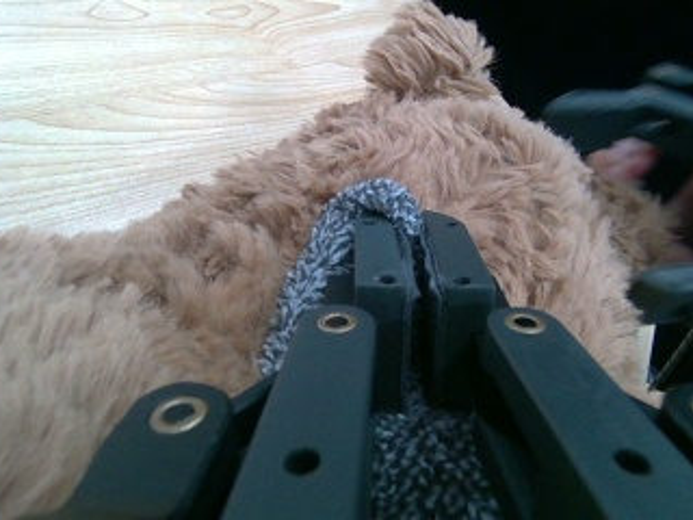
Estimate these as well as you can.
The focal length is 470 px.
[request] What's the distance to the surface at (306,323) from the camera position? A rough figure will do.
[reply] Roughly 8 cm.
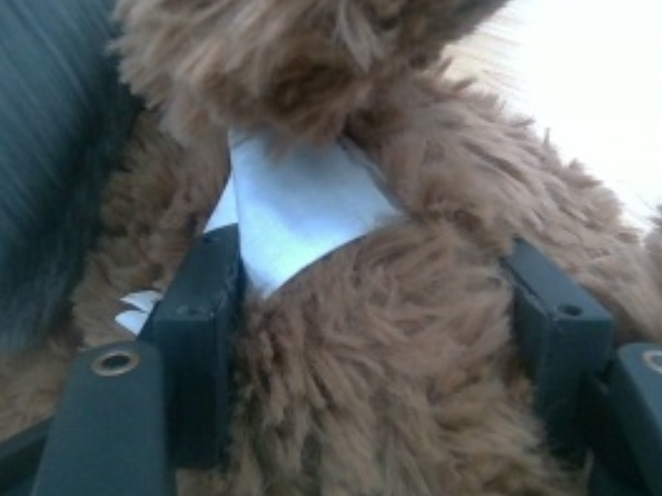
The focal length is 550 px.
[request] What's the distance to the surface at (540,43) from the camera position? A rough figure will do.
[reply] Roughly 37 cm.
